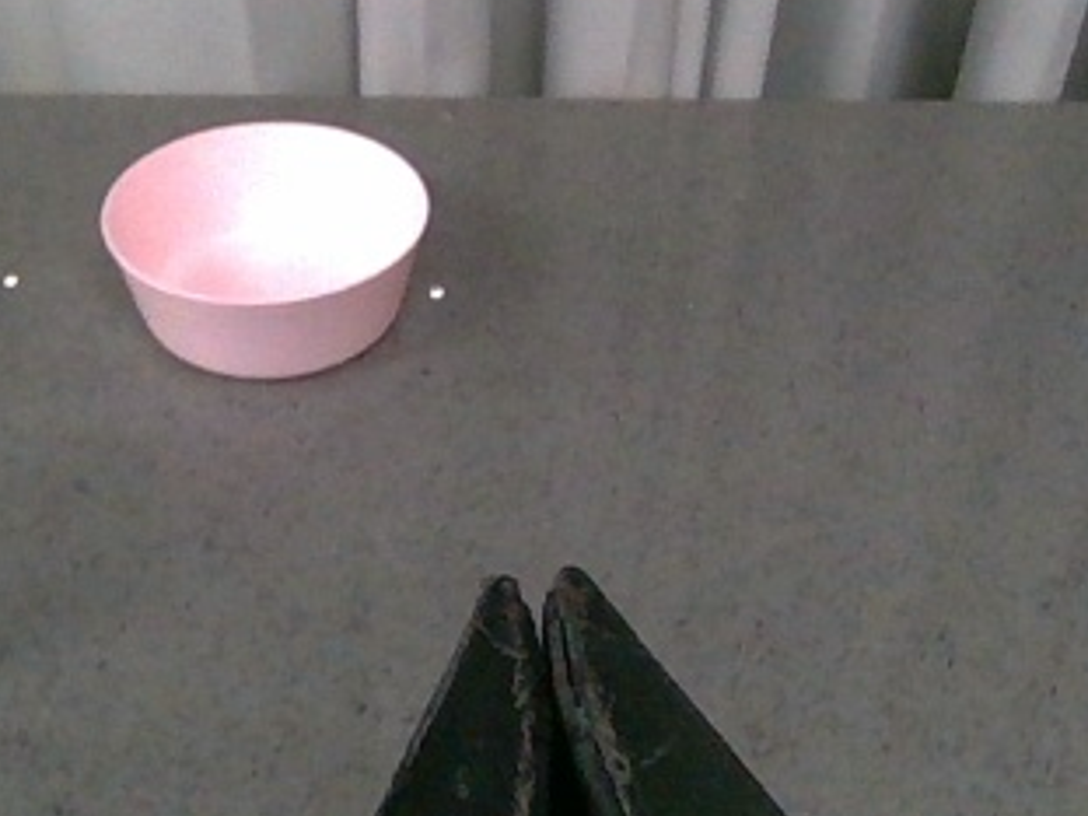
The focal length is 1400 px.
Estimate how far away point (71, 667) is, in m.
0.400
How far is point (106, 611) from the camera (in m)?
0.417
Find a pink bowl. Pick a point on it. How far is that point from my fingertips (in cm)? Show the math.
Where the fingertips would meet: pixel (530, 610), depth: about 10.0 cm
Pink bowl: pixel (260, 243), depth: about 56.8 cm
Ahead = object depth - fingertip depth = 56.8 - 10.0 = 46.8 cm
Right of the fingertips: about -7.3 cm
Down from the fingertips: about -4.4 cm
Straight-line distance = sqrt(ahead^2 + right^2 + down^2) = sqrt(46.8^2 + (-7.3)^2 + (-4.4)^2) = 47.6 cm
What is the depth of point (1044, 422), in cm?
48.7
